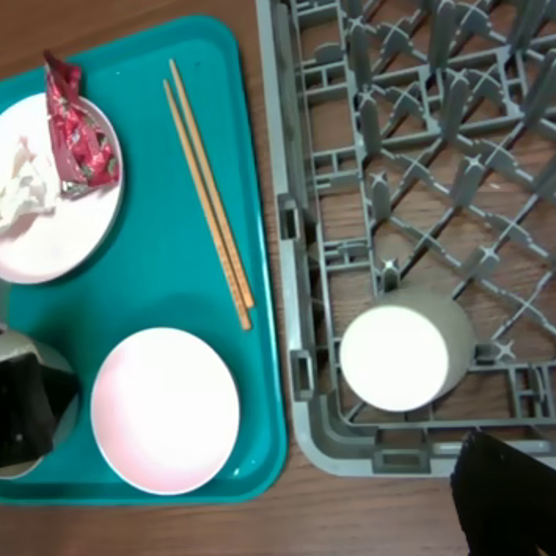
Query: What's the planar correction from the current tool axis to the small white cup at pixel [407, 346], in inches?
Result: right 4.0, down 2.9
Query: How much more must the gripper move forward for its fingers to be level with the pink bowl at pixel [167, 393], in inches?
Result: 10.3
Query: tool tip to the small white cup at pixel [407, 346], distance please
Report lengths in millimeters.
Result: 196
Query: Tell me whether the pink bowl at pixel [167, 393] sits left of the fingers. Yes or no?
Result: Yes.
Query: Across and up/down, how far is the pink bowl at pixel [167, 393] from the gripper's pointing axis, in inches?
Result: left 1.4, down 7.5
